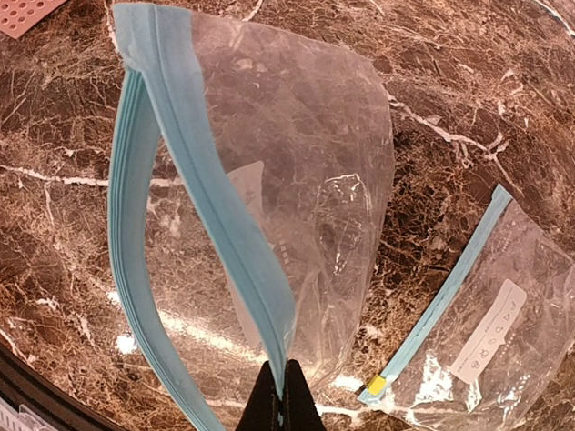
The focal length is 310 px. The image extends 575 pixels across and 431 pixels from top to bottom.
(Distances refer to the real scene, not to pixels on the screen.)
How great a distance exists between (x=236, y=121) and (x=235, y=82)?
33 millimetres

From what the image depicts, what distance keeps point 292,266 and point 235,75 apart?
150 mm

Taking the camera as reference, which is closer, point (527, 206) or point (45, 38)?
point (527, 206)

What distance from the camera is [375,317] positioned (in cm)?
21.1

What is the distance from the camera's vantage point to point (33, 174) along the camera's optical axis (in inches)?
8.80

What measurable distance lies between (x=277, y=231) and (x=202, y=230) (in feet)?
0.175

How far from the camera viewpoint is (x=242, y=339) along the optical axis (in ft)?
0.693

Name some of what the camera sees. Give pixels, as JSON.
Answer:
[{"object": "clear zip-top bag", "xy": [307, 169]}]

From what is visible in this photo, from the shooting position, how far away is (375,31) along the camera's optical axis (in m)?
0.225

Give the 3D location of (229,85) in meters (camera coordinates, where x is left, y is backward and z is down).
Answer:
(0.044, -0.221, -0.099)

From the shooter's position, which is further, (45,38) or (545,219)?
(45,38)

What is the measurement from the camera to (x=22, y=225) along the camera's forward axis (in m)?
0.221

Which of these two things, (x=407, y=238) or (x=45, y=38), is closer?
(x=407, y=238)

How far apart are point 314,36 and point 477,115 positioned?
0.492 feet

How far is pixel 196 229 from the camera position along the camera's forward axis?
0.712ft

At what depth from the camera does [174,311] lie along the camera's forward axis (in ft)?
0.701

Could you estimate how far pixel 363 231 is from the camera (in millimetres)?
214

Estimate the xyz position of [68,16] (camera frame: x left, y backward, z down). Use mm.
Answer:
(239, -235, -220)
